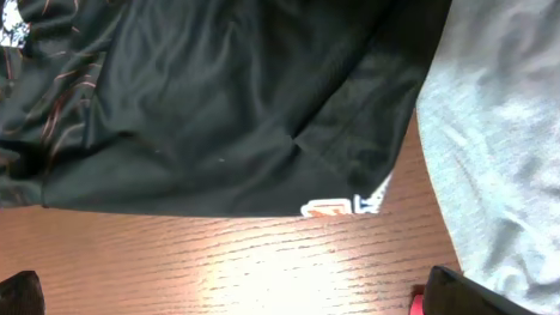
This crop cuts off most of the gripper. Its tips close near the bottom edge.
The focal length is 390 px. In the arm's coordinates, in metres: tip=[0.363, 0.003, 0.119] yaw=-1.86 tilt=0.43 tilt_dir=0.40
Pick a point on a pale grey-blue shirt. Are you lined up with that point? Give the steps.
Pale grey-blue shirt: at (533, 123)
Spot straight below the gripper: (294, 198)
Gap right in the picture ≈ 0.110 m
Gap up in the picture ≈ 0.043 m
Picture right, in the arm's axes = (cos(yaw), sin(yaw)) = (cos(-1.86), sin(-1.86)) = (-0.285, -0.958)
Picture up, in the arm's axes = (-sin(yaw), cos(yaw)) = (0.958, -0.285)
Move = gap right × picture right + gap up × picture up = 0.110 × (-0.285, -0.958) + 0.043 × (0.958, -0.285) = (0.010, -0.118) m
Target = tip + move = (0.363, 0.003) + (0.010, -0.118) = (0.373, -0.115) m
Length of the move = √(0.010² + (-0.118)²) = 0.118 m
Lined up (within 0.02 m)? 0.118 ≥ 0.02, so no
